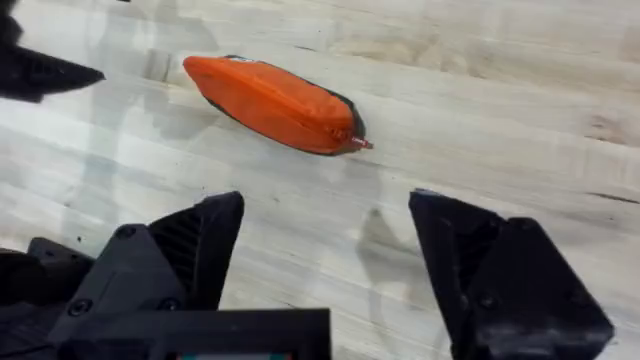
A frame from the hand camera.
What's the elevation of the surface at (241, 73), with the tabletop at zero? 9.5 cm
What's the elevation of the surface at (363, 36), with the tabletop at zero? 0.0 cm
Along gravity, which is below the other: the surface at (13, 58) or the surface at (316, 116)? the surface at (316, 116)
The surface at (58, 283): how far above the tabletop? 4.8 cm
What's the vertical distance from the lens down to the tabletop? 45.7 cm
